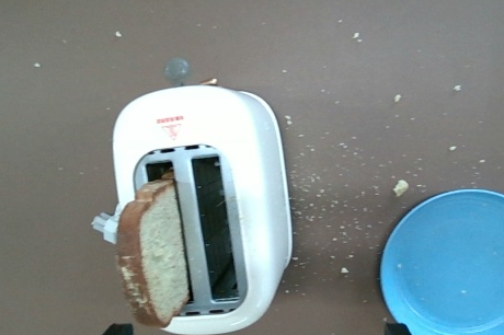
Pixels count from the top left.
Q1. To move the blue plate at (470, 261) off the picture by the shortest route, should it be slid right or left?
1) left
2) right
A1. 2)

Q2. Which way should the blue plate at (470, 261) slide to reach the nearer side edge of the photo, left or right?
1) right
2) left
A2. 1)

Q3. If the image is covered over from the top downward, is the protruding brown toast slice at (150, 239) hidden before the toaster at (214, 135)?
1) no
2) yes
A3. 1)

